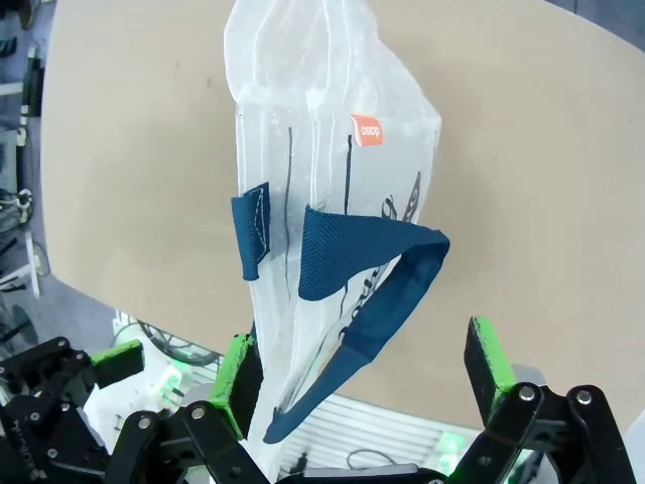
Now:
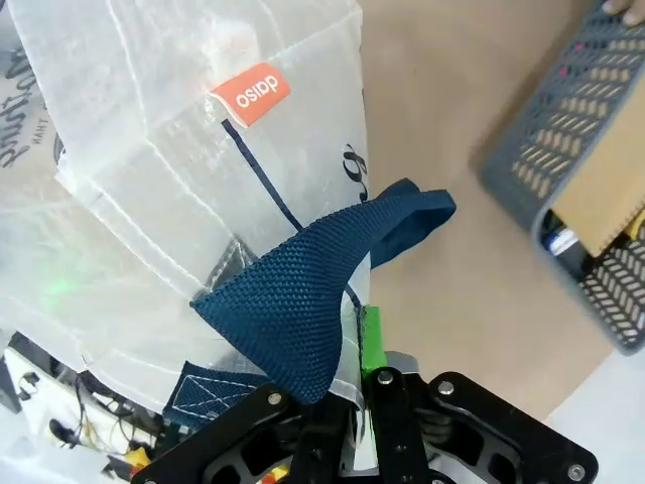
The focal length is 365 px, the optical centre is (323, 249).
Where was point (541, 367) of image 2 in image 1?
[620, 382]
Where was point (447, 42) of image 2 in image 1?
[513, 132]
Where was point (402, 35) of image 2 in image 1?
[476, 133]
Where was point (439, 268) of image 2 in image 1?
[529, 319]
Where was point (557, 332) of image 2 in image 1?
[630, 350]
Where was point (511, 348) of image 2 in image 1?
[594, 372]
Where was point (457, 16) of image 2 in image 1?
[516, 106]
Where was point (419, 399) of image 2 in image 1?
on the gripper
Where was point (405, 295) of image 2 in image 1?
[503, 346]
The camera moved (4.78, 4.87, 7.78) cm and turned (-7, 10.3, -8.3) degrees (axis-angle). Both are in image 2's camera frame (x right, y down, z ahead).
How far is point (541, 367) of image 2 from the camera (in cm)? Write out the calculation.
Same point in image 1: (620, 382)
Lens distortion: too large to triangulate
Estimated depth ~ 45.1 cm
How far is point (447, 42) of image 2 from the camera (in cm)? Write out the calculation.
Same point in image 1: (513, 132)
Lens distortion: too large to triangulate
Estimated depth ~ 29.6 cm
